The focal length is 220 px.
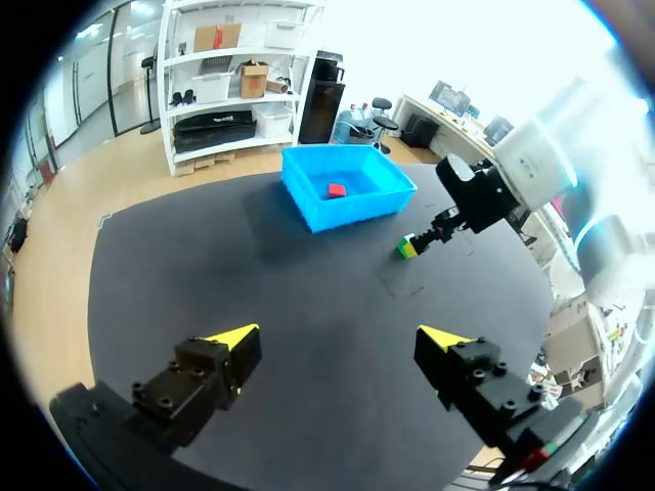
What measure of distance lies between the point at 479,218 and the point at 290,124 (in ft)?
6.097

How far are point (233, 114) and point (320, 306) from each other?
1896 millimetres

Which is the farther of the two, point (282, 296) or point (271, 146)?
point (271, 146)

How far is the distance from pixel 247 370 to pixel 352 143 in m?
2.243

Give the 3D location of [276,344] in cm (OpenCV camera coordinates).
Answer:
(-7.4, 11.4, 23.8)

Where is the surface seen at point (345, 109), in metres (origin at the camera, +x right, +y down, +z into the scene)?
(0.087, -1.515, 1.966)

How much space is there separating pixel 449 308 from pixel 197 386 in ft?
1.236

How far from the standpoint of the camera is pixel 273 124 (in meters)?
1.514

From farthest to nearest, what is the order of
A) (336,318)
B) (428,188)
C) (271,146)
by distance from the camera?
(271,146) → (428,188) → (336,318)

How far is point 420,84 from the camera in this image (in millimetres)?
2063

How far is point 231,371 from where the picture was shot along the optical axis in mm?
77

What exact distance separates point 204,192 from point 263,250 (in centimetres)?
18.8

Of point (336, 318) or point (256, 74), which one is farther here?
point (256, 74)

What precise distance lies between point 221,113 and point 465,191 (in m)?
1.965

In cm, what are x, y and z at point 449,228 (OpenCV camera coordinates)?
(14.6, -2.9, 25.3)

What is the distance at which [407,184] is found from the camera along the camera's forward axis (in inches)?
16.27

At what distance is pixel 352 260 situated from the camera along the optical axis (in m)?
0.342

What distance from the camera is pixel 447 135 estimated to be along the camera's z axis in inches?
96.19

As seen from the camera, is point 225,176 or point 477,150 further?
point 477,150

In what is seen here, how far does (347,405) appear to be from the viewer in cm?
21.0

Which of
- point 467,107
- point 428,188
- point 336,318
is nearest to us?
point 336,318

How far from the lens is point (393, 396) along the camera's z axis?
0.226 metres

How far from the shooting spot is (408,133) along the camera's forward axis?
251.1cm
